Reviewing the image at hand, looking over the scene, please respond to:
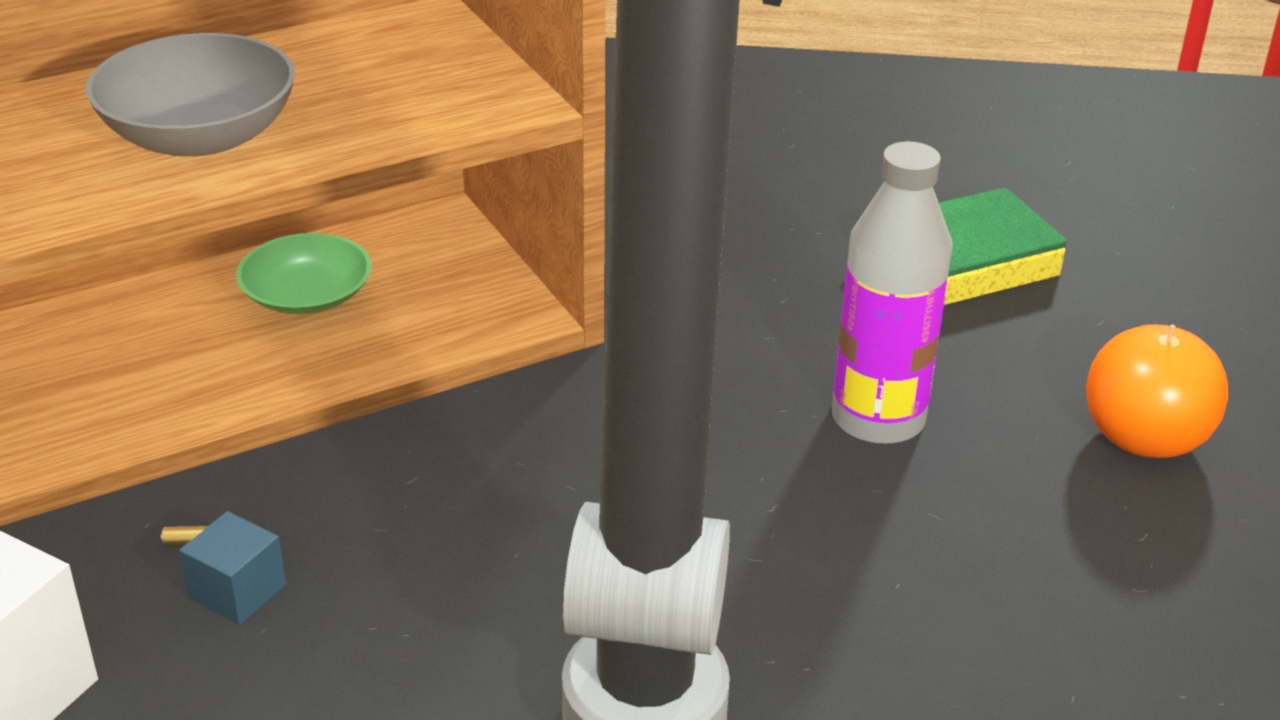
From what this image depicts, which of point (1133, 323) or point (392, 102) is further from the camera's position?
point (1133, 323)

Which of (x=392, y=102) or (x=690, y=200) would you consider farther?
(x=392, y=102)

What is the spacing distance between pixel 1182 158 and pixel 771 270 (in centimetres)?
35.3

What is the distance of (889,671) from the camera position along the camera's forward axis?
2.796 feet

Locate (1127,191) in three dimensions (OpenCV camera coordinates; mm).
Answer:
(351, -121, 1228)

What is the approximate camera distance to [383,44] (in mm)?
1037

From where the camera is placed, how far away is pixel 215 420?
0.981 m

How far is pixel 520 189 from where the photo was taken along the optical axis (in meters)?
1.087

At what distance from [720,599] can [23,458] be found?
42.3 cm

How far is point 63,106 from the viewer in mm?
968

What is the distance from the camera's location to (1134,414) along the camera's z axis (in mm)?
951

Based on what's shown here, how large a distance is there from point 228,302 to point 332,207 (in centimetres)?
10.7

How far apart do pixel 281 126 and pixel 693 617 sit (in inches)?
15.55

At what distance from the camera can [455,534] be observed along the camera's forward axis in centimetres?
92.7

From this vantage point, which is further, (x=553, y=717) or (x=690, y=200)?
(x=553, y=717)

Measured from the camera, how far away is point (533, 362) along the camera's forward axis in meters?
1.052

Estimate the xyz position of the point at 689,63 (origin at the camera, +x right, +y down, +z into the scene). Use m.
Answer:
(0.018, -0.109, 0.626)
